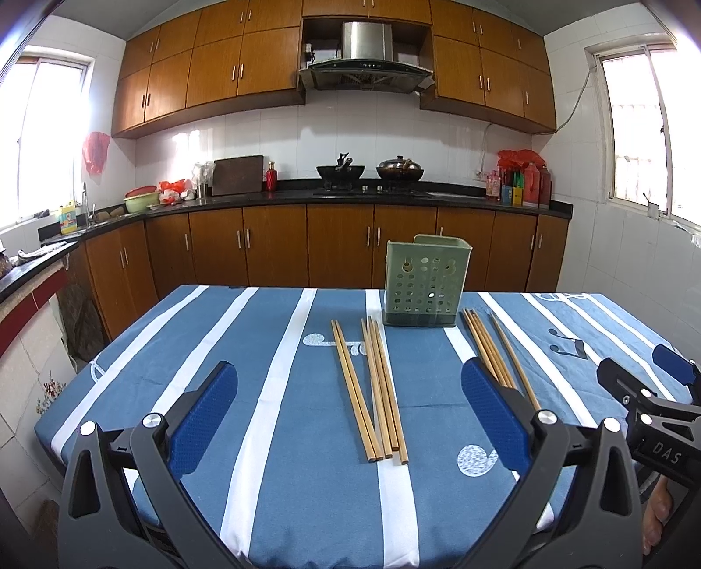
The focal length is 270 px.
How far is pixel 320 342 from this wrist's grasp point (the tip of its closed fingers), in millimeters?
274

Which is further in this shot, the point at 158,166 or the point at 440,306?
the point at 158,166

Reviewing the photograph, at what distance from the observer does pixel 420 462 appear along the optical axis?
0.676 feet

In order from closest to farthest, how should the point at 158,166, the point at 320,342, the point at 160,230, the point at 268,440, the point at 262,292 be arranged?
the point at 268,440
the point at 320,342
the point at 262,292
the point at 160,230
the point at 158,166

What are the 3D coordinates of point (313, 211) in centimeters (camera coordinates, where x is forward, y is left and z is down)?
(146.0, 20.4, -40.4)

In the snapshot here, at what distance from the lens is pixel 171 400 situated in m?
0.253

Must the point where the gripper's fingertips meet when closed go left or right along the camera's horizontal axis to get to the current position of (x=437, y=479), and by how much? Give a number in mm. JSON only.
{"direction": "right", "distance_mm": 79}

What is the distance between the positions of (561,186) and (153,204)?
3.247 metres

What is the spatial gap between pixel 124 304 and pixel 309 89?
1.968 m

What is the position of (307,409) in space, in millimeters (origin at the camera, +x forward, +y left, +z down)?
(272, 46, 138)

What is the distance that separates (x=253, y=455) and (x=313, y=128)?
2062 millimetres

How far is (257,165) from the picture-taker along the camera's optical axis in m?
1.802

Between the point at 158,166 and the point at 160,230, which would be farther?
the point at 158,166

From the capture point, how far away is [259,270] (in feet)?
5.156

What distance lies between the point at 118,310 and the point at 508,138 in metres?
3.173

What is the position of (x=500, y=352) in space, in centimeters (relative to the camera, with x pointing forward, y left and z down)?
(36.5, -23.5, 10.6)

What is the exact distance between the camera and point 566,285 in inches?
63.28

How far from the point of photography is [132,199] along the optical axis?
4.971 feet

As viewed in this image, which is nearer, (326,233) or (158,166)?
(326,233)

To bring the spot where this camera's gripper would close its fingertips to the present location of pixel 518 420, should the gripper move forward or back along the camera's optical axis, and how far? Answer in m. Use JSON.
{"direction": "back", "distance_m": 0.065}

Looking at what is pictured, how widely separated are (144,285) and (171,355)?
5.144ft

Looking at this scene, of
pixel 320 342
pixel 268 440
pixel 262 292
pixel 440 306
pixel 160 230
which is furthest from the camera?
pixel 160 230

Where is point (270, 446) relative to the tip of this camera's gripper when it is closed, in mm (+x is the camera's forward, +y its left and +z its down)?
(90, 77, 124)

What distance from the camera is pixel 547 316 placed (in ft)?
1.528

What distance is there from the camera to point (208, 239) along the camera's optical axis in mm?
1476

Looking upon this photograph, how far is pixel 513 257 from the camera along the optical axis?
1.616m

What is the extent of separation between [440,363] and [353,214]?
1.238 m
